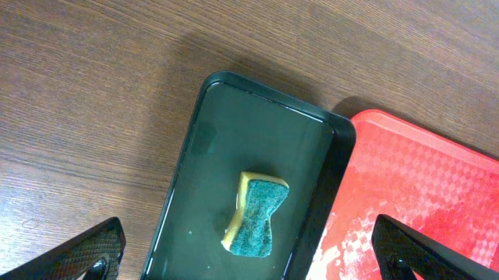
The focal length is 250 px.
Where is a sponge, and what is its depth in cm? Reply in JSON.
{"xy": [253, 218], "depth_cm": 28.7}
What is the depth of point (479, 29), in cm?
38.8
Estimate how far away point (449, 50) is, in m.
0.38
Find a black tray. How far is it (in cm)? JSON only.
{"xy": [210, 133], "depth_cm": 28.8}
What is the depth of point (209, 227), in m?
0.30
